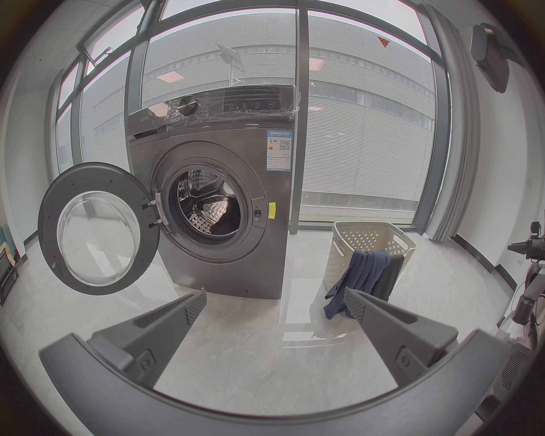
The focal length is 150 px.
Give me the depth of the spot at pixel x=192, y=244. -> The camera is 54.3 cm from the spot at pixel x=192, y=244.
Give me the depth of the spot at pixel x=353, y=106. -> The camera is 90.9 cm from the spot at pixel x=353, y=106.
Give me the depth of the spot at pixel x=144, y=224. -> The camera is 42.5 cm from the spot at pixel x=144, y=224.
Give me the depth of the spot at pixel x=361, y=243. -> The camera is 73.5 cm from the spot at pixel x=361, y=243.
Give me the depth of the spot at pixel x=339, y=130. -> The camera is 100.8 cm from the spot at pixel x=339, y=130.
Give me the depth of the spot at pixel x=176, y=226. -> The camera is 51.5 cm from the spot at pixel x=176, y=226.
